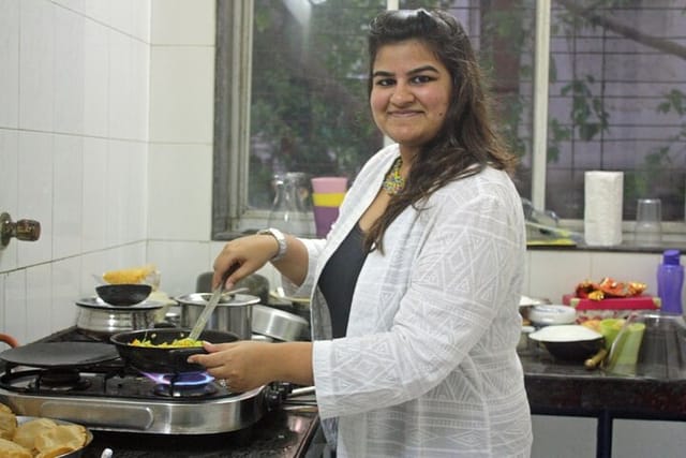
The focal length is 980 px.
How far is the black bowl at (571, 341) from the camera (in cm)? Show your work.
Edges: (528, 337), (604, 346)
Real size ≈ 18.9 cm
Size in the image = √((604 - 528)² + (346 - 337)²) = 77 px
Distance from the camera = focal length · real size / size in the image = 980 · 18.9 / 77 = 240.5 cm
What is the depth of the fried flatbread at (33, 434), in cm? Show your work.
Edges: (44, 418), (28, 449)
Real size ≈ 5.2 cm
Size in the image = √((44 - 28)² + (449 - 418)²) = 35 px
Distance from the camera = focal length · real size / size in the image = 980 · 5.2 / 35 = 145.6 cm
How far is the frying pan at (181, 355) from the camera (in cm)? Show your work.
Edges: (109, 339), (239, 339)
Real size ≈ 20.6 cm
Size in the image = 239 - 109 = 130 px
Distance from the camera = focal length · real size / size in the image = 980 · 20.6 / 130 = 155.3 cm
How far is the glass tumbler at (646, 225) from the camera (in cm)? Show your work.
Edges: (648, 198), (648, 245)
Real size ≈ 14.2 cm
Size in the image = 245 - 198 = 47 px
Distance from the camera = focal length · real size / size in the image = 980 · 14.2 / 47 = 296.1 cm
